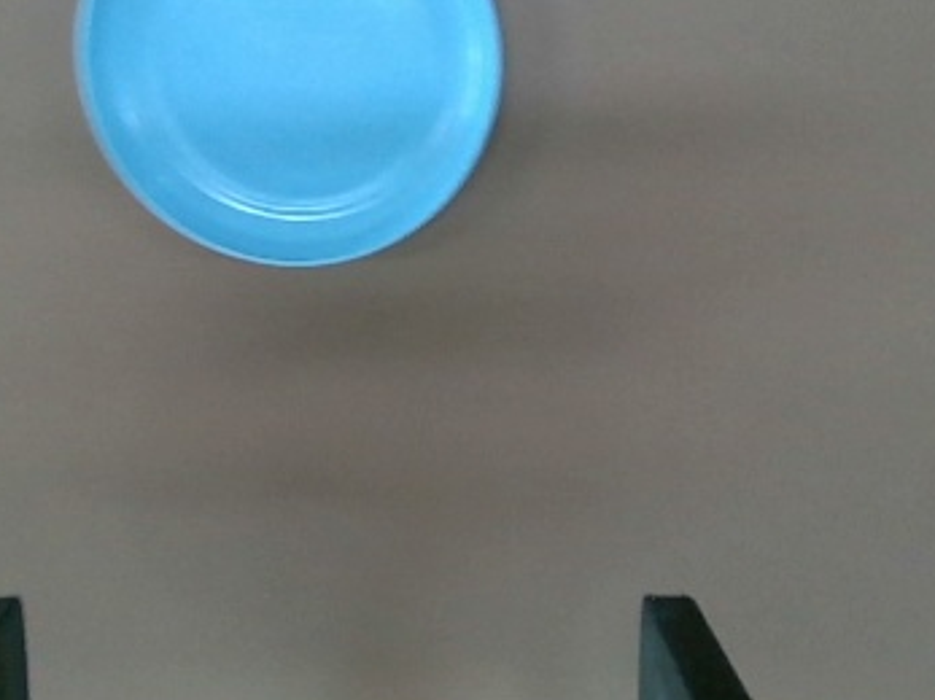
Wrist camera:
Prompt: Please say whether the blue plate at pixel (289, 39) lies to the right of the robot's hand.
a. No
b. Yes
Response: a.

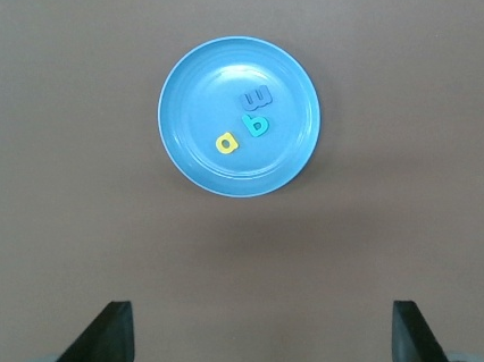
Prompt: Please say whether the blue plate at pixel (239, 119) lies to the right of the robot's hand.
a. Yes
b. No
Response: b.

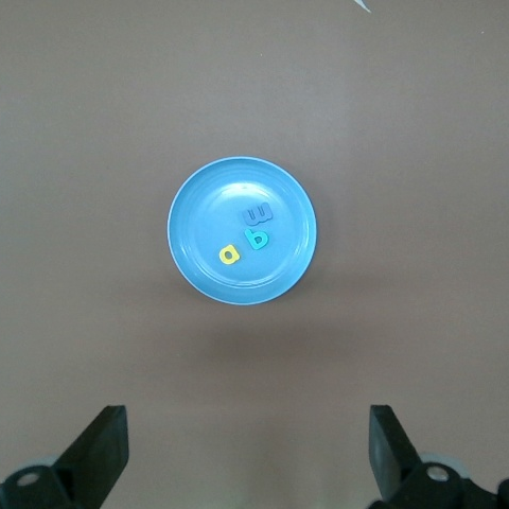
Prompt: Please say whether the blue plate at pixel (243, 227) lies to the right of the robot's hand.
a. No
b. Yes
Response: a.

